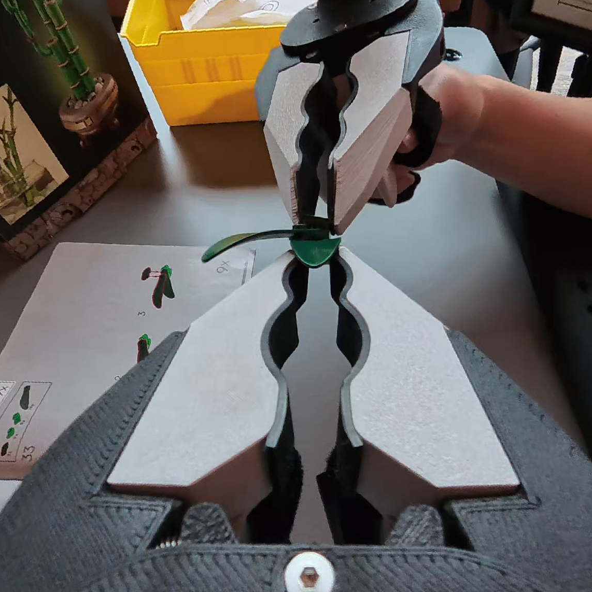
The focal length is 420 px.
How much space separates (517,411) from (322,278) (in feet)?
0.91

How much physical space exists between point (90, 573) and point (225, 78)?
448 mm

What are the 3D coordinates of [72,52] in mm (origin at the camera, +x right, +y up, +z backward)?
(-177, 196, -344)

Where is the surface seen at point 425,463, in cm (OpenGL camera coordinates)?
(2.1, -2.7, -6.6)

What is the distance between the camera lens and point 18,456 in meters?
0.28

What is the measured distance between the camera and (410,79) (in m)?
0.16

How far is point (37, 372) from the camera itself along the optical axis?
312 millimetres

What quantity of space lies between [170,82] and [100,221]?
15.7 centimetres

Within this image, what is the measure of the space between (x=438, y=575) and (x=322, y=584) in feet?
0.05

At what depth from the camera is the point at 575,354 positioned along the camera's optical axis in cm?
27.9

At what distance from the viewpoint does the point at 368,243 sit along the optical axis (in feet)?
1.20

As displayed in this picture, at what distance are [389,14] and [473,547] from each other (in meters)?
0.21

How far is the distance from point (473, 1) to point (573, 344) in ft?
2.84

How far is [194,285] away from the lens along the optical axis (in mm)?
350

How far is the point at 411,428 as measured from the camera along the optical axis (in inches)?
2.84

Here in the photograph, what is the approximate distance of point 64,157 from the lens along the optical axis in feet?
1.20

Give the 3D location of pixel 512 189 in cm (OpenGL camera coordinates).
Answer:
(19.9, 9.7, -36.5)

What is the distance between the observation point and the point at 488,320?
317 millimetres
